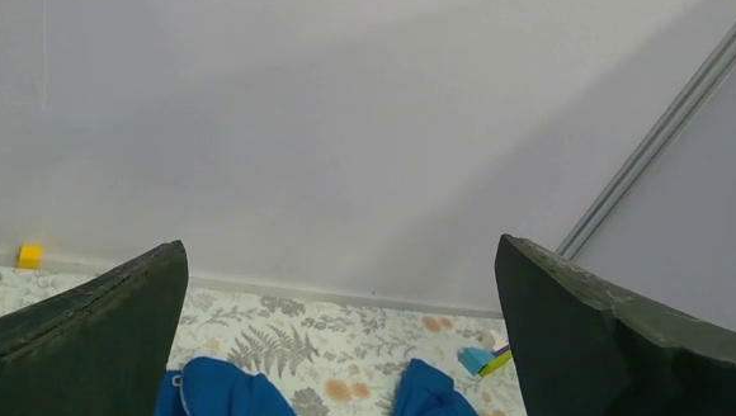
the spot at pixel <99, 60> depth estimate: 620 mm
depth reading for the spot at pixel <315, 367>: 835 mm
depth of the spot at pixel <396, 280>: 1039 mm
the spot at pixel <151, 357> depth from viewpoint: 122 mm
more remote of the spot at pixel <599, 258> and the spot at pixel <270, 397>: the spot at pixel <599, 258>
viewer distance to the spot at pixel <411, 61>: 751 mm
